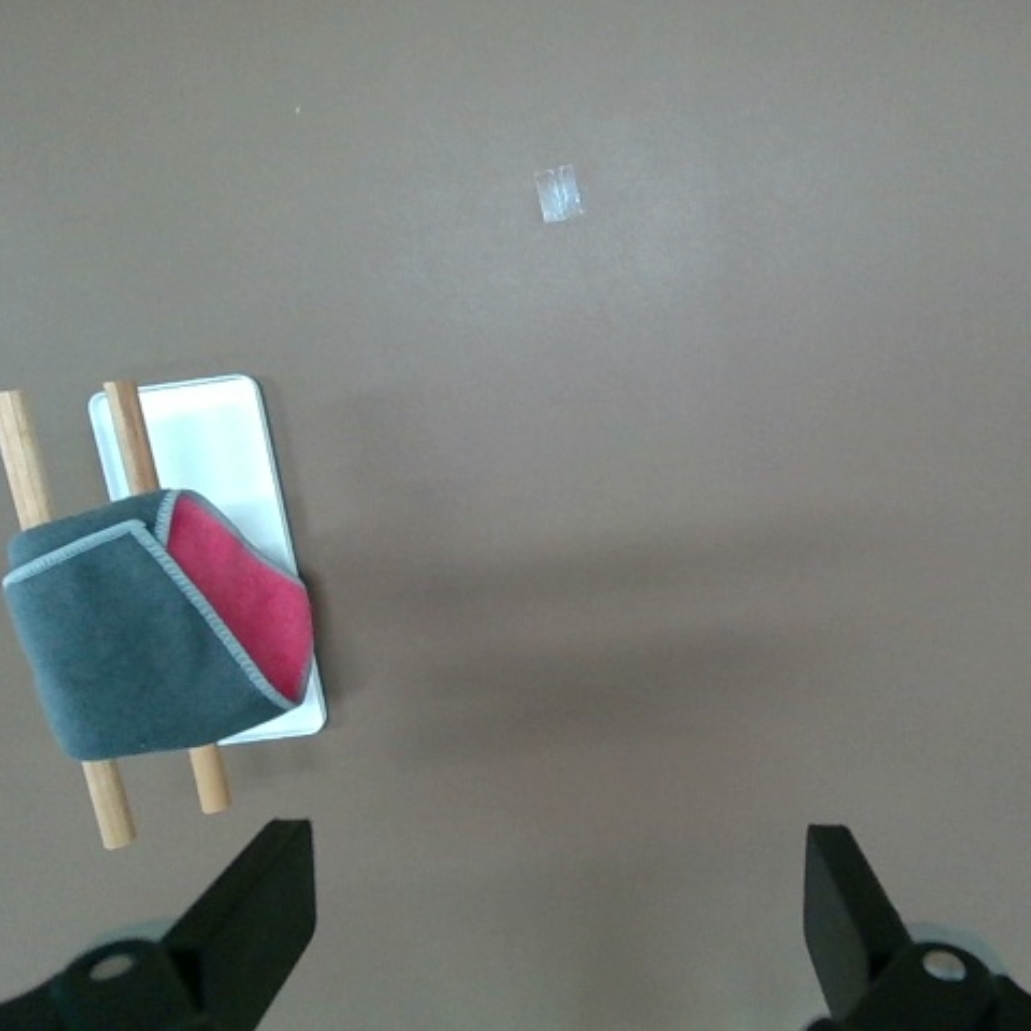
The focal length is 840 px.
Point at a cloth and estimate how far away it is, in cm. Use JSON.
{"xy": [164, 632], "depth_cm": 43.2}
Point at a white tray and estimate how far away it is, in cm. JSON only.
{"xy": [207, 424], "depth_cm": 52.8}
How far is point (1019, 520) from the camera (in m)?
0.55
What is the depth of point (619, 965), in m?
0.60
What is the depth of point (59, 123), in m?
0.50
